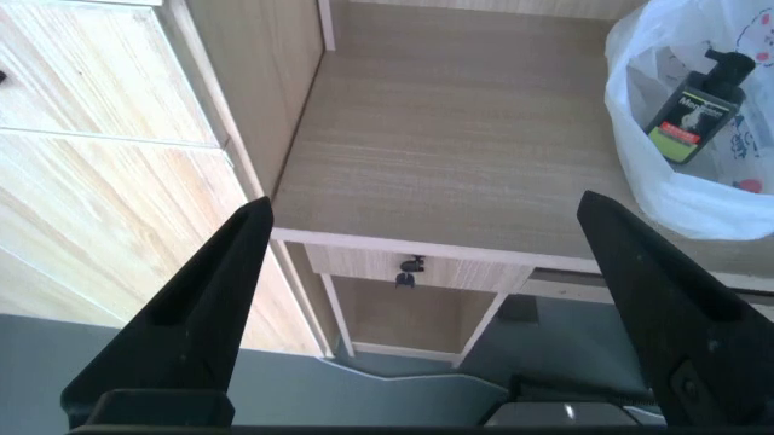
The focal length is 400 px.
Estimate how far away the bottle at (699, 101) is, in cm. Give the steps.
Physical size ≈ 6.5 cm
Opposite edges: (679, 85), (726, 122)
Size in the image = √((726 − 679)² + (122 − 85)²) = 60 px
Distance from the camera = focal length × physical size / size in the image = 400 × 6.5 / 60 = 43.3 cm
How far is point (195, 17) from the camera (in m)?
0.27
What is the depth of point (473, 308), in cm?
80.9
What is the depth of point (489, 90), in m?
0.56
